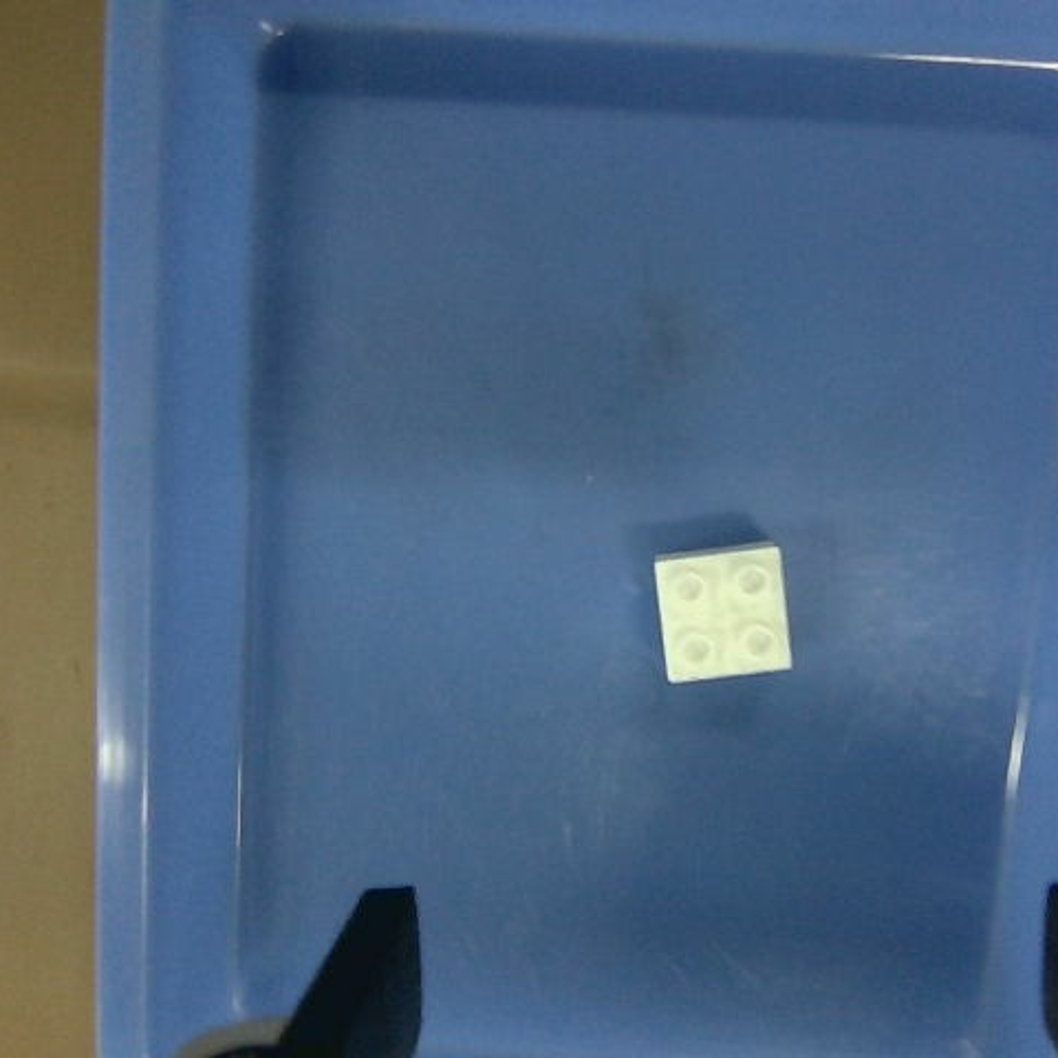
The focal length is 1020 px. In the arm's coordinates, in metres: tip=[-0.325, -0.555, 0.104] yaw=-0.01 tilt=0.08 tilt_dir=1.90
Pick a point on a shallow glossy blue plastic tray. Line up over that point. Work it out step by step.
Shallow glossy blue plastic tray: pixel (510, 298)
Going straight down, the gripper lands at: (716, 723)
Gap right in the picture ≈ -0.053 m
Gap up in the picture ≈ 0.116 m
Picture right, in the arm's axes = (cos(yaw), sin(yaw)) = (cos(-0.01), sin(-0.01)) = (1.000, -0.010)
Picture up, in the arm's axes = (-sin(yaw), cos(yaw)) = (0.010, 1.000)
Move = gap right × picture right + gap up × picture up = -0.053 × (1.000, -0.010) + 0.116 × (0.010, 1.000) = (-0.052, 0.117) m
Target = tip + move = (-0.325, -0.555) + (-0.052, 0.117) = (-0.377, -0.438) m
Distance to move = √((-0.052)² + 0.117²) = 0.128 m
Lined up before the move (within 0.02 m)? 0.128 ≥ 0.02, so no
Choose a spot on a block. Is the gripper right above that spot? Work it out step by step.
Block: pixel (721, 596)
Going straight down, the gripper lands at: (716, 723)
Gap right in the picture ≈ 0.001 m
Gap up in the picture ≈ 0.038 m
Picture right, in the arm's axes = (cos(yaw), sin(yaw)) = (cos(-0.01), sin(-0.01)) = (1.000, -0.010)
Picture up, in the arm's axes = (-sin(yaw), cos(yaw)) = (0.010, 1.000)
Move = gap right × picture right + gap up × picture up = 0.001 × (1.000, -0.010) + 0.038 × (0.010, 1.000) = (0.001, 0.038) m
Target = tip + move = (-0.325, -0.555) + (0.001, 0.038) = (-0.324, -0.517) m
Distance to move = √(0.001² + 0.038²) = 0.038 m
Lined up (within 0.02 m)? 0.038 ≥ 0.02, so no
